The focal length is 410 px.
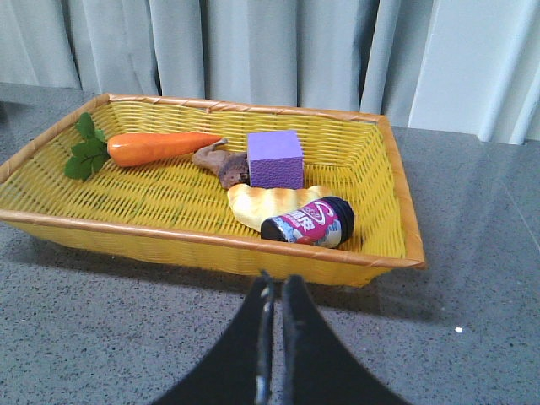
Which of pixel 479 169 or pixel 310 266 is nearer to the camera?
pixel 310 266

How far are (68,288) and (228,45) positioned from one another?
46.5cm

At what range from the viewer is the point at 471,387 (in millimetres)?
305

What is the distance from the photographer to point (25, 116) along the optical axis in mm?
662

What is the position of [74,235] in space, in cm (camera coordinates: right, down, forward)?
(-16.8, 3.6, 35.3)

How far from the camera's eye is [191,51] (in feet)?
2.23

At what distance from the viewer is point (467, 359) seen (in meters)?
0.33

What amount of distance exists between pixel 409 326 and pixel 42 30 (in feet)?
2.41

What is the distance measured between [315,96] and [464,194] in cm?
29.7

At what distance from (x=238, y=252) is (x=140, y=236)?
0.261 ft

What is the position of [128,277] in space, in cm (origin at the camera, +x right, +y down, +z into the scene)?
(-13.3, 7.7, 38.3)

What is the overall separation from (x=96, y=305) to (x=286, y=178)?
22.7cm

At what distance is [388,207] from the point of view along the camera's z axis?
39.0 centimetres

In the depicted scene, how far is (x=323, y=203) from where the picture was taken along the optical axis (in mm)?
389

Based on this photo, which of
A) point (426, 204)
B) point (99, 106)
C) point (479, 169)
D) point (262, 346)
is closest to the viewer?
point (262, 346)

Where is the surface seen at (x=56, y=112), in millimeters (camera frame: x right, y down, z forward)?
(-352, -132, 679)

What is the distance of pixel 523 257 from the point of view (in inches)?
16.98

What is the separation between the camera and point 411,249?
31.5cm

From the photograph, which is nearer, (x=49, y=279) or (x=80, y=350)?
(x=80, y=350)

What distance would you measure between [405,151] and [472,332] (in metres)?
0.33

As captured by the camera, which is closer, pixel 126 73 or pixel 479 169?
pixel 479 169

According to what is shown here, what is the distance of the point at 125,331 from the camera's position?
33.3 centimetres

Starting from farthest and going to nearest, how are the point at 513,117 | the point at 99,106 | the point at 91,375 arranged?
the point at 513,117
the point at 99,106
the point at 91,375
